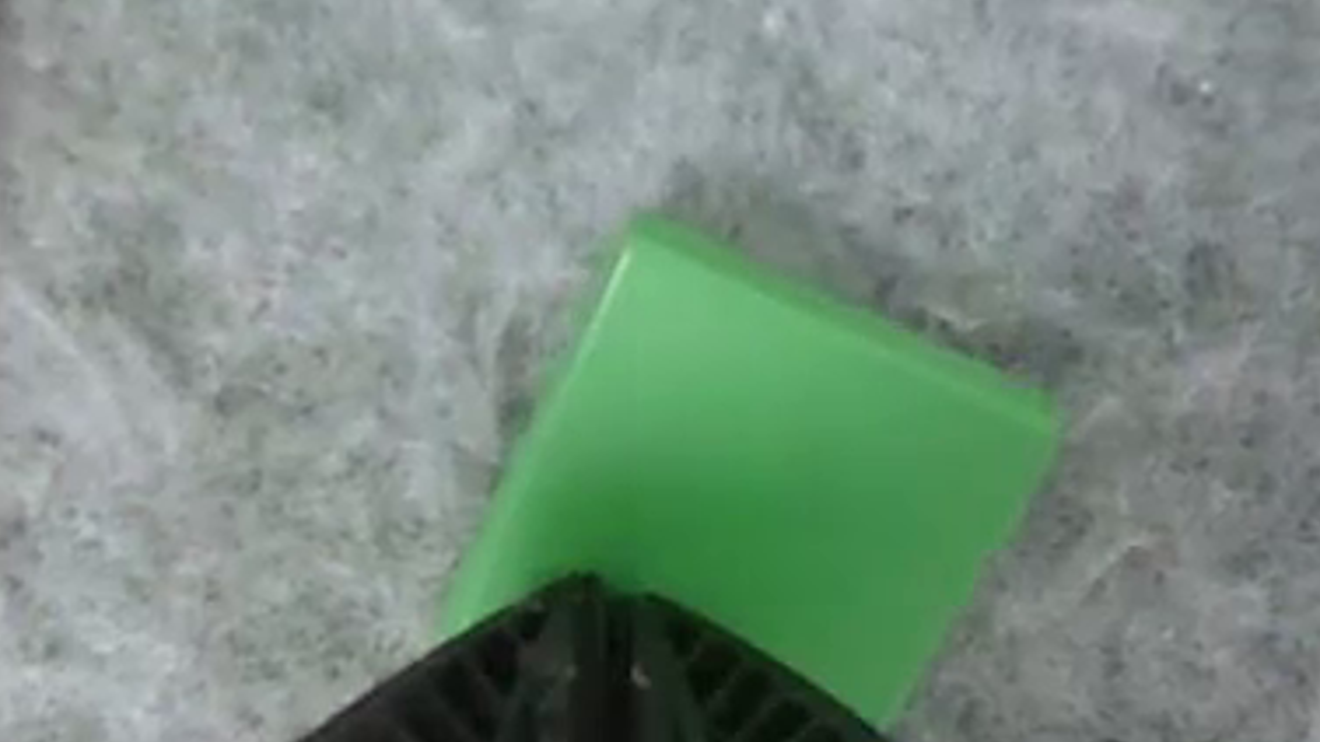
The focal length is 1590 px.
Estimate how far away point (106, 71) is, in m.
0.115
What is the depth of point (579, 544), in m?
0.119
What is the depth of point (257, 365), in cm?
11.9
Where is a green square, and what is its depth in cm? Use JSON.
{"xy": [758, 453], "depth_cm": 11.8}
